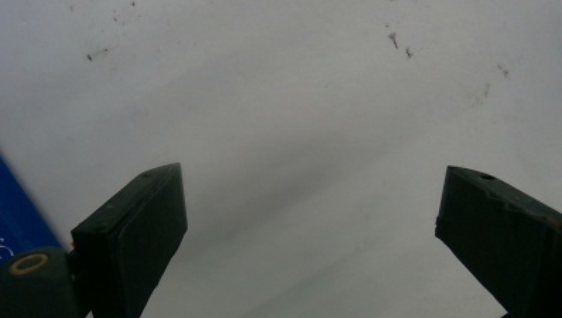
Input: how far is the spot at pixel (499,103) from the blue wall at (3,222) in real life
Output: Approximately 23.6 centimetres
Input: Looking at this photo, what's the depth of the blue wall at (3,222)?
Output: Approximately 12.4 centimetres
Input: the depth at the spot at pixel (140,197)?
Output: Approximately 7.4 centimetres
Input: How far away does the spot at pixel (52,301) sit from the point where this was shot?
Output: Approximately 5.1 centimetres
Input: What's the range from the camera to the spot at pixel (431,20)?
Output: Approximately 15.1 centimetres
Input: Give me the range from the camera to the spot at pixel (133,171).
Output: Approximately 14.7 centimetres
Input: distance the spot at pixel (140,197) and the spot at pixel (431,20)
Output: Approximately 15.4 centimetres
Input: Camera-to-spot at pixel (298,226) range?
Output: Approximately 15.6 centimetres
